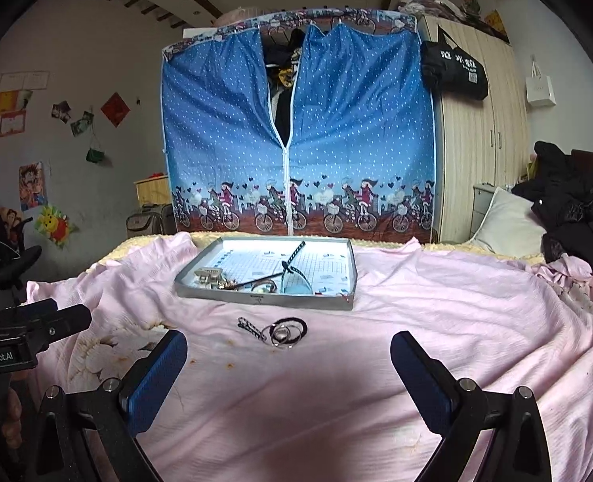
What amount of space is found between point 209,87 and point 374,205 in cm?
110.6

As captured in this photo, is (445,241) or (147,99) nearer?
(445,241)

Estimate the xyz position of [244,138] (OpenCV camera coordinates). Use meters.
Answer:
(-0.264, -0.540, 1.172)

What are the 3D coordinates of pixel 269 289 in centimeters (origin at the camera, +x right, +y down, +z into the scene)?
(-5.0, 9.1, 45.5)

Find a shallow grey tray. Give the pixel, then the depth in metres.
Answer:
[260, 298], 0.401 metres

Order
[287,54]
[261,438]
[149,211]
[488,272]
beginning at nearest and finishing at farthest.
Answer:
[261,438] → [488,272] → [287,54] → [149,211]

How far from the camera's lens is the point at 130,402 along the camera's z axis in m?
0.049

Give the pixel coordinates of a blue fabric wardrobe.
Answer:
(296, 137)

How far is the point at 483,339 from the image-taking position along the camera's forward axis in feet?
0.808

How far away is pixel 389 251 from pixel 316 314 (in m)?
0.297

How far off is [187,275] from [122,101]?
2.719 m

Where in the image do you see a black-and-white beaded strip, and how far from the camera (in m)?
[250, 328], 0.348 m

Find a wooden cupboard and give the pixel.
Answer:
[478, 137]

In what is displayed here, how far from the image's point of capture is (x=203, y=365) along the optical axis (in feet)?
0.787

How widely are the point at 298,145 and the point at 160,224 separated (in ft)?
3.234

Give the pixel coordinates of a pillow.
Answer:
[507,225]

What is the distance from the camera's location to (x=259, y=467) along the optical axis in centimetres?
13.4

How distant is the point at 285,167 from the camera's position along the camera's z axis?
117.2 centimetres

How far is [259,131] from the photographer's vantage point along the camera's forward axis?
1.154 m

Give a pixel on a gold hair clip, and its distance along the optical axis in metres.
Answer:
(208, 278), 0.452 metres

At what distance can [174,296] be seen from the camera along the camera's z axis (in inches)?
16.76

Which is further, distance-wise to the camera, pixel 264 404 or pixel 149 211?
pixel 149 211

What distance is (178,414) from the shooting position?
0.172 m
